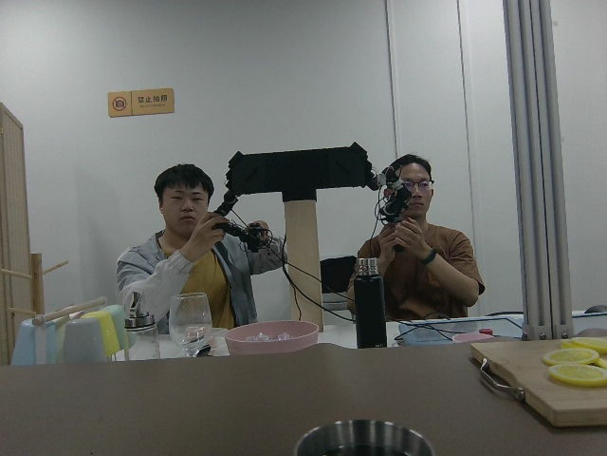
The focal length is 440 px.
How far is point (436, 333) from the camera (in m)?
1.06
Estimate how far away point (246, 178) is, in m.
1.33
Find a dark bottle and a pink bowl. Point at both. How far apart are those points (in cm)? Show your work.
Dark bottle: at (367, 282), depth ≈ 101.0 cm
Pink bowl: at (298, 339), depth ≈ 83.7 cm
Gap in the image plane ≈ 17.9 cm
Depth gap = 101.0 - 83.7 = 17.3 cm
Total distance = √(gap in the image plane² + depth gap²) = √(17.9² + 17.3²) = 24.9 cm
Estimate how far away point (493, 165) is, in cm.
257.5
